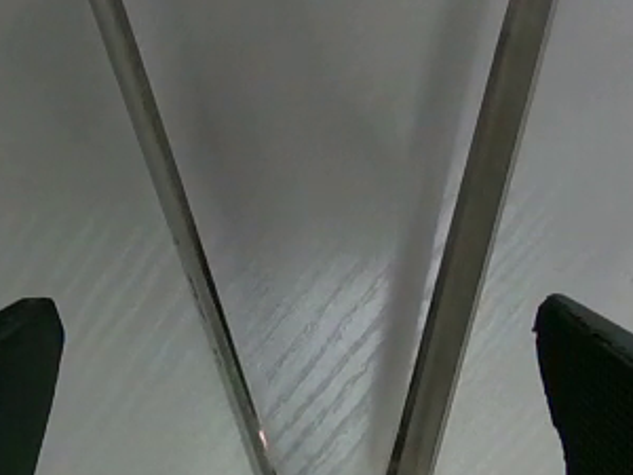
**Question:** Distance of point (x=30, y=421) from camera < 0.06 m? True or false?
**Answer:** false

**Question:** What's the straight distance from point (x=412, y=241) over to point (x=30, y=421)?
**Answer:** approximately 0.090 m

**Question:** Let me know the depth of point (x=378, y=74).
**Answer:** approximately 0.173 m

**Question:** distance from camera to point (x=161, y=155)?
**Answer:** approximately 0.171 m

